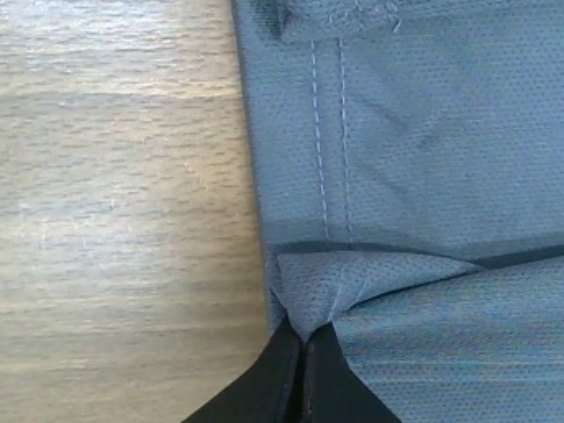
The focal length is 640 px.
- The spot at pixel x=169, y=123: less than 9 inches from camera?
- yes
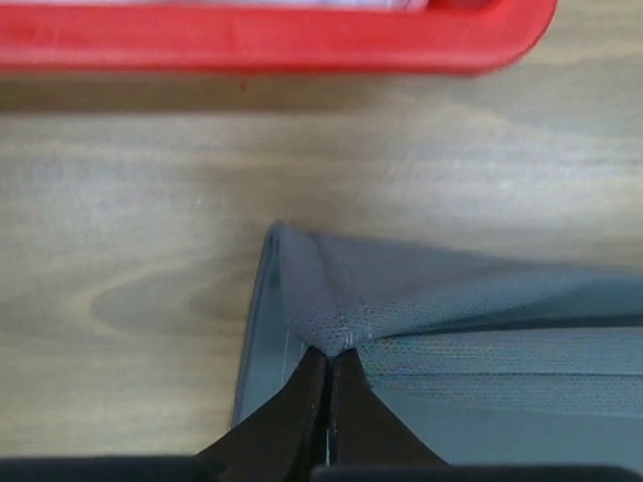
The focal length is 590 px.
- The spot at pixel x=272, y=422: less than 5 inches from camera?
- yes
